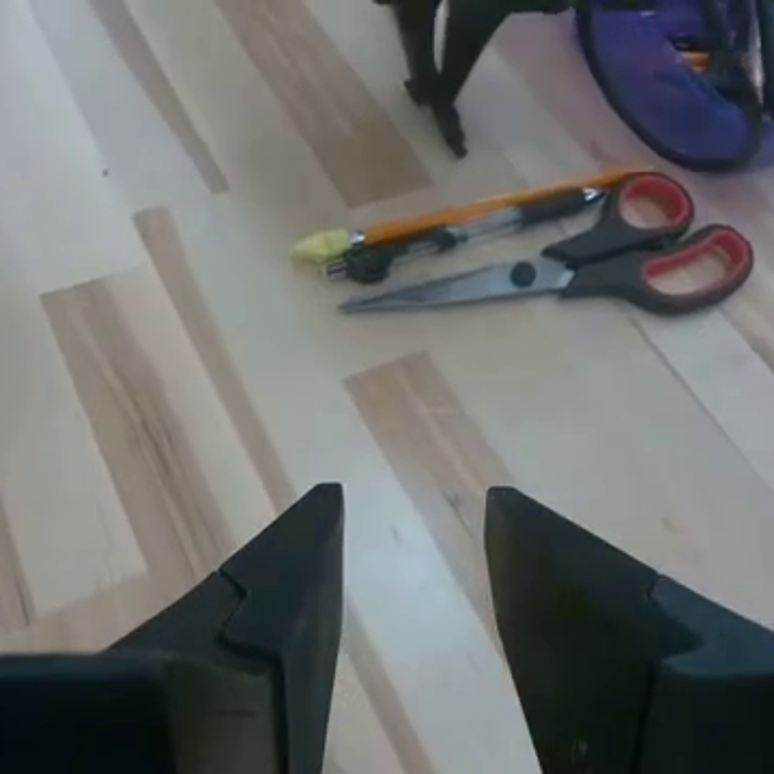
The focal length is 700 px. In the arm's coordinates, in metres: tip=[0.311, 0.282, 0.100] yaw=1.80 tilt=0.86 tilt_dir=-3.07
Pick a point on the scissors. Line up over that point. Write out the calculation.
Scissors: pixel (609, 261)
Spot straight below the gripper: (317, 630)
Offset right in the image ≈ 0.123 m
Offset up in the image ≈ 0.158 m
Image right, in the arm's axes = (cos(yaw), sin(yaw)) = (cos(1.80), sin(1.80)) = (-0.227, 0.974)
Image up, in the arm's axes = (-sin(yaw), cos(yaw)) = (-0.974, -0.227)
Move = offset right × image right + offset up × image up = 0.123 × (-0.227, 0.974) + 0.158 × (-0.974, -0.227) = (-0.182, 0.084) m
Target = tip + move = (0.311, 0.282) + (-0.182, 0.084) = (0.129, 0.366) m
Distance to move = √((-0.182)² + 0.084²) = 0.200 m
Lined up before moving (within 0.02 m)? 0.200 ≥ 0.02, so no
